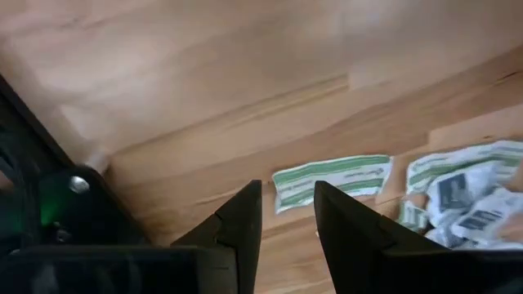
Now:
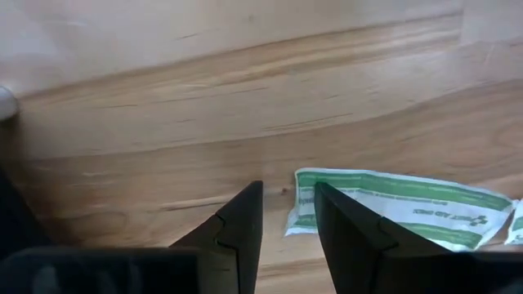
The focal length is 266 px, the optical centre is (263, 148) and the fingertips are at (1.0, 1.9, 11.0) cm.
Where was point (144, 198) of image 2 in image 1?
[185, 199]
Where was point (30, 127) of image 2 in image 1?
[118, 170]
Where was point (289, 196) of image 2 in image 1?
[272, 185]
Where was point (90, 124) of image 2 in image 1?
[151, 164]
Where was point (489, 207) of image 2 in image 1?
[382, 162]
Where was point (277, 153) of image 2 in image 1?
[260, 162]
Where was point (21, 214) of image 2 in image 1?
[123, 217]
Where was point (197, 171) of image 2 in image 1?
[215, 179]
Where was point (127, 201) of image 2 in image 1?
[175, 202]
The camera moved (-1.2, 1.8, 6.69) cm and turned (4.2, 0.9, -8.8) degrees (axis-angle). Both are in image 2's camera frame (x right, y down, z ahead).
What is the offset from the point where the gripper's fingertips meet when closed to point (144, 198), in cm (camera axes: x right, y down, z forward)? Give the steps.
Match in image 1: (185, 199)
Lens distortion: small
Without the rotation = (185, 199) rotated by (-4.2, -0.9, 8.8) degrees = (171, 207)
Parallax in x = 171 − 144 = 27 px
Pixels from centre = 171 − 263 = -92 px
Depth = (focal length × move right − pixels from centre × move ahead) ÷ parallax = (266 × (-1.2) − (-92) × 6.69) ÷ 27 = (-319.2 − (-615.48)) ÷ 27 = 296.28 ÷ 27 = 11.0 cm
Right of the camera = (x − centre x) × depth ÷ focal length = (144 − 263) × 11.0 ÷ 266 = -4.9 cm
Down from the camera = (y − centre y) × depth ÷ focal length = (198 − 148) × 11.0 ÷ 266 = 2.1 cm
Offset = (right, down, depth) − fingertips = (-4.9, 2.1, 11.0) − (1.0, 1.9, 11.0) = (-5.9, 0.2, 0.0) cm
Between the fingers? no
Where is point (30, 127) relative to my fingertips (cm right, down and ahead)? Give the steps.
Match in image 1: (118, 170)
Lens distortion: small
Without the rotation = (118, 170) rotated by (-4.2, -0.9, 8.8) degrees = (108, 167)
Parallax in x = 108 − 30 = 78 px
Pixels from centre = 108 − 263 = -155 px
Depth = (focal length × move right − pixels from centre × move ahead) ÷ parallax = (266 × (-1.2) − (-155) × 6.69) ÷ 78 = (-319.2 − (-1036.95)) ÷ 78 = 717.75 ÷ 78 = 9.2 cm
Right of the camera = (x − centre x) × depth ÷ focal length = (30 − 263) × 9.2 ÷ 266 = -8.1 cm
Down from the camera = (y − centre y) × depth ÷ focal length = (127 − 148) × 9.2 ÷ 266 = -0.7 cm
Offset = (right, down, depth) − fingertips = (-8.1, -0.7, 9.2) − (1.0, 1.9, 11.0) = (-9.1, -2.6, -1.8) cm
Between the fingers? no
